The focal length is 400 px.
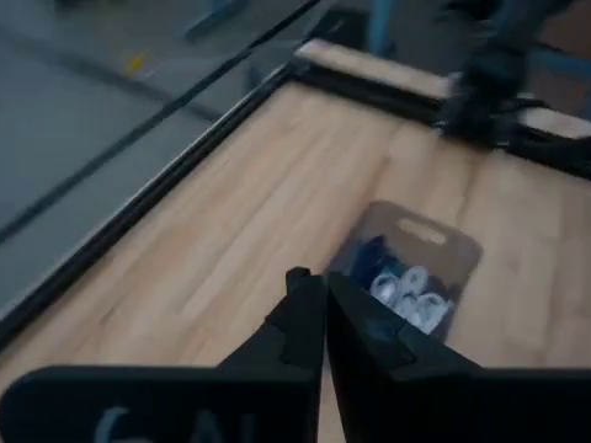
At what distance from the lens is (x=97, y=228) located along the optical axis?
0.525 m

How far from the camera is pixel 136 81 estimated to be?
2444 millimetres

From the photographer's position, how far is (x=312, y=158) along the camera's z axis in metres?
0.660

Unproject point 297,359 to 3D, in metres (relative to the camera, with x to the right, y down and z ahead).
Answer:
(0.000, 0.021, 0.061)

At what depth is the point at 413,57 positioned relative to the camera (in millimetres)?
2880

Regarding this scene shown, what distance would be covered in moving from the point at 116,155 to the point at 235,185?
162.4 cm

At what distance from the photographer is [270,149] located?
0.670 metres

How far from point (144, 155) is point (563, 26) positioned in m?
2.120

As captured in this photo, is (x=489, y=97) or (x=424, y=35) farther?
(x=424, y=35)

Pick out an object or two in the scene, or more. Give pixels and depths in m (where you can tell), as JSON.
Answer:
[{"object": "cables", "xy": [404, 293]}, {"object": "tray", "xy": [453, 241], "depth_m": 0.561}]

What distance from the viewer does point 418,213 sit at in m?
0.593

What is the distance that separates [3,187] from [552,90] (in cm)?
271.0

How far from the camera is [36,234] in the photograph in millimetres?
1648

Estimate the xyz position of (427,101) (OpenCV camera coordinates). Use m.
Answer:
(0.253, -0.230, 0.764)

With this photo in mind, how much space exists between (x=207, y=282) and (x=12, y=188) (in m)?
1.784

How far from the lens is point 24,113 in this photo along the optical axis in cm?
217.1

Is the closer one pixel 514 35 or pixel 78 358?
pixel 78 358

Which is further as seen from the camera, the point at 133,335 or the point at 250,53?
the point at 250,53
